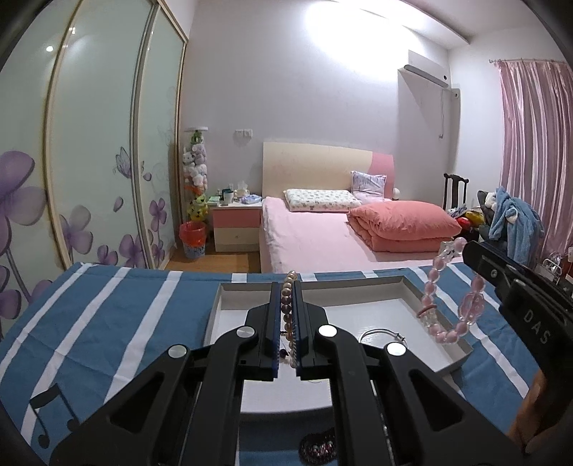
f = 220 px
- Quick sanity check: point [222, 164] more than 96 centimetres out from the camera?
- yes
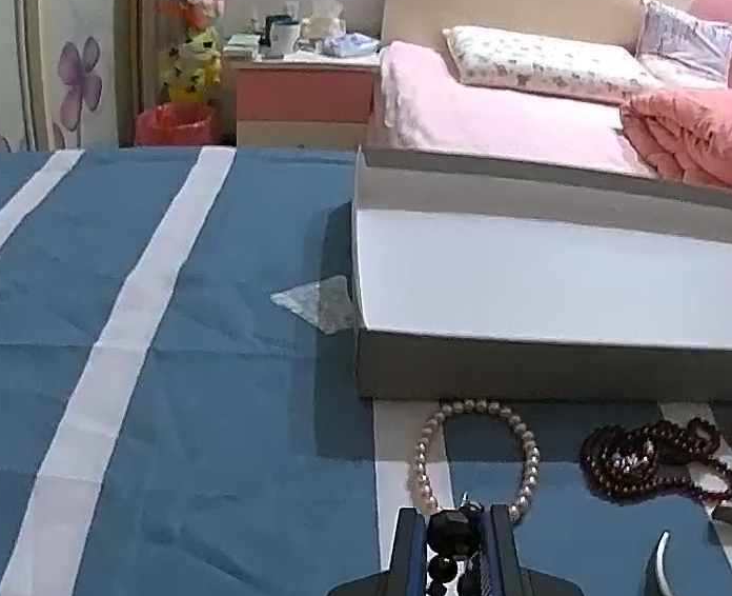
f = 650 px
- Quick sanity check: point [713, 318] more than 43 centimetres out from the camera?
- no
